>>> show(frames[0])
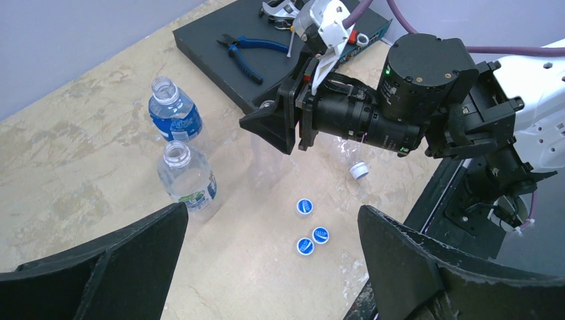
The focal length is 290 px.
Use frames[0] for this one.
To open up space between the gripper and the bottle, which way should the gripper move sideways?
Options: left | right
right
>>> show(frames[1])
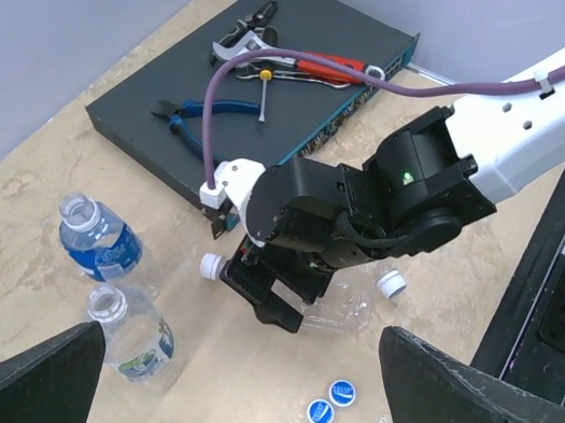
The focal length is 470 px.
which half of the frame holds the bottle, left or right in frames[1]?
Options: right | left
left
